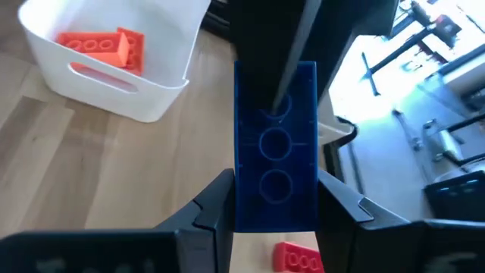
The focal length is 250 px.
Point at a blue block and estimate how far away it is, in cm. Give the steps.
Location: (275, 139)
Opposite edges: (235, 146), (317, 146)
Size in pixels = 317 - 235 = 82 px
Real size ~ 2.9 cm
Distance from the camera = focal length * real size / size in pixels = 250 * 2.9 / 82 = 8.8 cm
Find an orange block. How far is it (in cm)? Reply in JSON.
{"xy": [135, 63], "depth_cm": 28.2}
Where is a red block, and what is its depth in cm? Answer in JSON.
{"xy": [295, 258], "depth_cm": 28.3}
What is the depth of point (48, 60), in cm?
21.0
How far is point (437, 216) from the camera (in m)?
2.209
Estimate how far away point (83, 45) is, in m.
0.250
